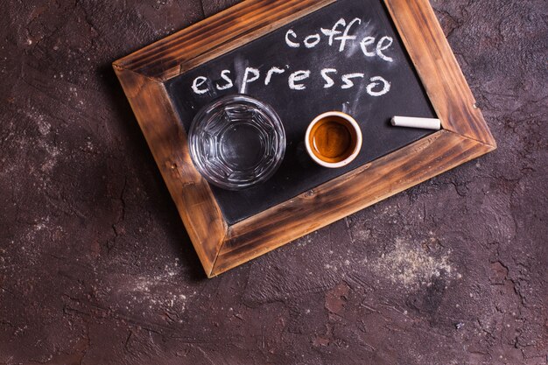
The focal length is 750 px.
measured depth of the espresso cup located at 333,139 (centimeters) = 69
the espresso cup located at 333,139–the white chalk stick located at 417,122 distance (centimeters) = 8
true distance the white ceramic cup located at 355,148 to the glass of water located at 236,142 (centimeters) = 11
